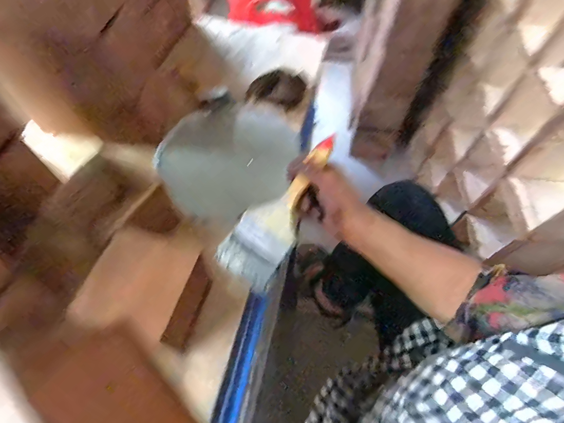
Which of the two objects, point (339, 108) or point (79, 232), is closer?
point (79, 232)

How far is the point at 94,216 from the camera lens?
0.574 m

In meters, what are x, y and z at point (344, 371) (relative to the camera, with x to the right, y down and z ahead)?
(0.089, 0.229, 0.471)

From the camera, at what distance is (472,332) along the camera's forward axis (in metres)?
0.347

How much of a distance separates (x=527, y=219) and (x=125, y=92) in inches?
33.36

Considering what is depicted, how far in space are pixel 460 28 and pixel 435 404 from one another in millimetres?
757

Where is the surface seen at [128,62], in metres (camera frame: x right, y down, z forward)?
(-0.343, -0.332, 0.736)

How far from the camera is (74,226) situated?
0.549 m

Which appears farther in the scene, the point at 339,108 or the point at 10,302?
the point at 339,108

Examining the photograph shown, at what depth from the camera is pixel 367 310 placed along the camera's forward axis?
47.7cm

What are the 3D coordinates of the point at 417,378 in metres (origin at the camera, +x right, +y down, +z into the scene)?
(0.118, 0.145, 0.286)

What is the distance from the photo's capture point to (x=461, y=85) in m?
0.735

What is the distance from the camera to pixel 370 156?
1.008m

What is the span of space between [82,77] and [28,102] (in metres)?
0.117

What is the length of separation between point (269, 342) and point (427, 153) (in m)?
0.656

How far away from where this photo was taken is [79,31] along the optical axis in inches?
26.54

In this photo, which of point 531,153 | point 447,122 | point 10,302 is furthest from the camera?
point 447,122

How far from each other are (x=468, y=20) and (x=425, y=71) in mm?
141

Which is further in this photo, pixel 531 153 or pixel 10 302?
pixel 531 153

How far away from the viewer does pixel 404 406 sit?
0.872 ft

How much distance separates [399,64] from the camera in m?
0.833

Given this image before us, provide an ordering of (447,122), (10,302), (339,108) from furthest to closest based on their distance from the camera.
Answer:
(339,108) > (447,122) > (10,302)

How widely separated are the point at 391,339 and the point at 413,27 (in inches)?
26.79
